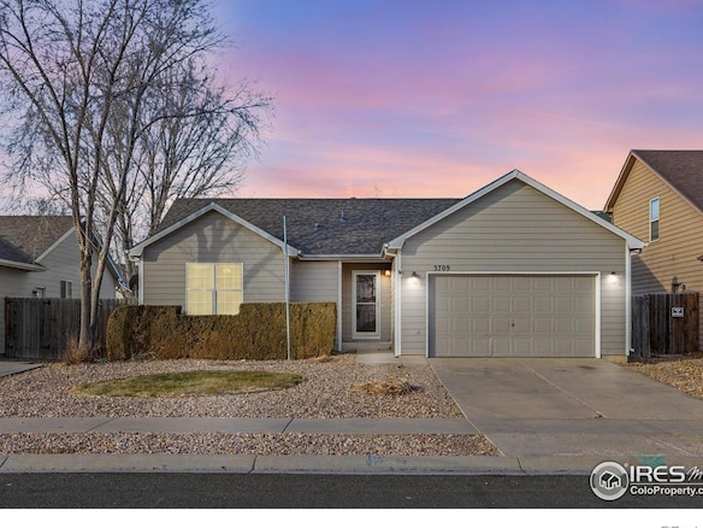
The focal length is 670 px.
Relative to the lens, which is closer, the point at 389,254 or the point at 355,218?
the point at 389,254

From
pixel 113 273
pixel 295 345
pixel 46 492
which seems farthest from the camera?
pixel 113 273

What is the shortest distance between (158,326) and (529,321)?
9.78 m

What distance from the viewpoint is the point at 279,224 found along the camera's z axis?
22100mm

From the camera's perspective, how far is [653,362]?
56.6 ft

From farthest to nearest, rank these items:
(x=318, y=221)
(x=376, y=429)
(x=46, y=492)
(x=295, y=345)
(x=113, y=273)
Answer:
(x=113, y=273) → (x=318, y=221) → (x=295, y=345) → (x=376, y=429) → (x=46, y=492)

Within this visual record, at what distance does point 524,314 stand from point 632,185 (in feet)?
34.2

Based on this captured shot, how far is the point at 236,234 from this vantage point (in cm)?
1943

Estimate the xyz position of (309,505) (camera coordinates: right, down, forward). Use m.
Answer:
(-0.38, 2.23, 6.14)

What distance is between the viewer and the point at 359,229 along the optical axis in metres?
21.6

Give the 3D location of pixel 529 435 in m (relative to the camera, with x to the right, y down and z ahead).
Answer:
(2.38, 2.30, 8.92)

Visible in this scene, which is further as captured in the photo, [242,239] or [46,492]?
[242,239]

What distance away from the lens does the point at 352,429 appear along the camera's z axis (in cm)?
924

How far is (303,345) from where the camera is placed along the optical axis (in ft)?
58.5

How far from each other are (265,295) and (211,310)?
63.2 inches

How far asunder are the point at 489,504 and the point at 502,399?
5.68m

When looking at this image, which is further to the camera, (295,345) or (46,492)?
(295,345)

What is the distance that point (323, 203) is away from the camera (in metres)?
24.2

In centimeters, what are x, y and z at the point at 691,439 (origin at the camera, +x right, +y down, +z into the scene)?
(450, 232, 881)

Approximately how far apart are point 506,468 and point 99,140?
14.4 m

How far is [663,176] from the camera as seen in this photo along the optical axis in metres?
21.3

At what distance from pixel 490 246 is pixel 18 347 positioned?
1458cm

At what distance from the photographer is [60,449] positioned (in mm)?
8245
